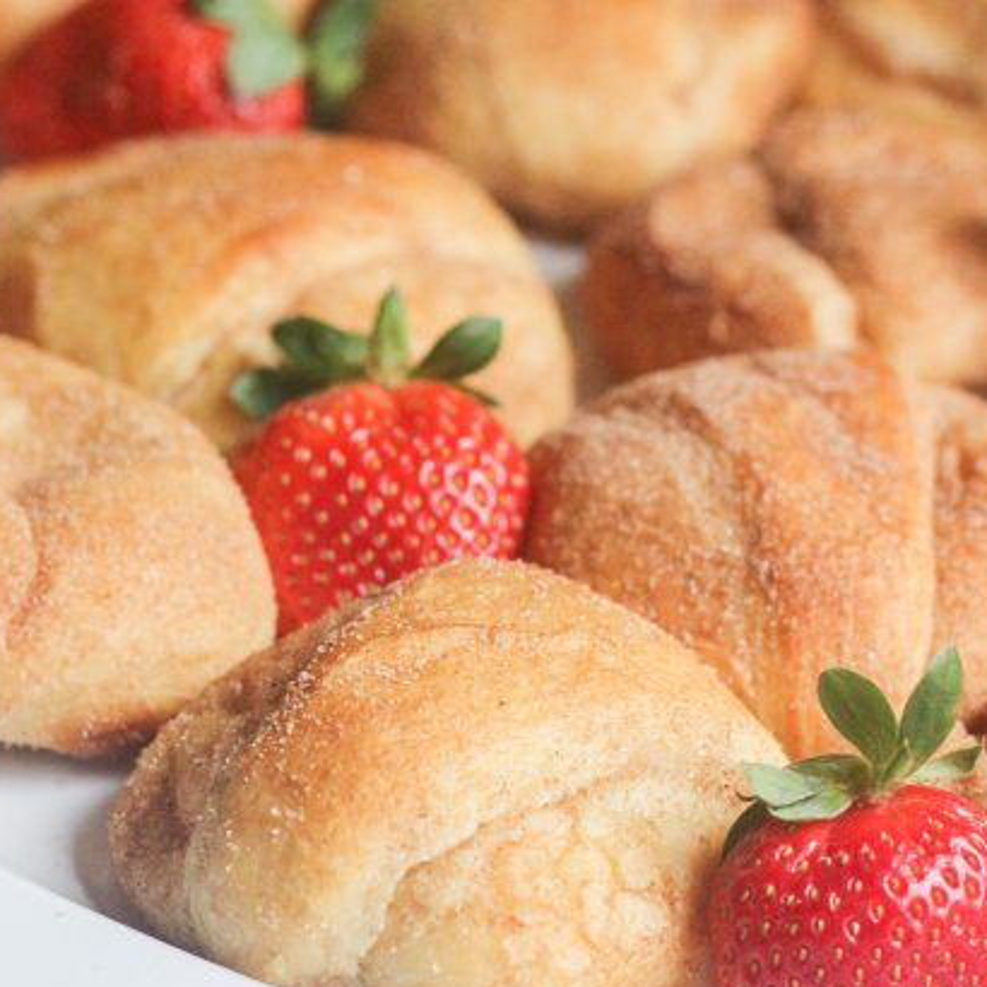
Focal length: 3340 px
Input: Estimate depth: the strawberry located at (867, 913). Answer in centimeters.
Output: 33.6
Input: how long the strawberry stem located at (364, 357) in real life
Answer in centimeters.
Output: 3.4
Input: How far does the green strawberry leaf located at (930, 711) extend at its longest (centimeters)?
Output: 1.4
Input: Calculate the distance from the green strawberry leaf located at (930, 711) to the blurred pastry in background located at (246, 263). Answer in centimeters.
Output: 14.1
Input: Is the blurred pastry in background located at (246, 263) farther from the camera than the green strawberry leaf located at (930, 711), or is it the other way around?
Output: blurred pastry in background
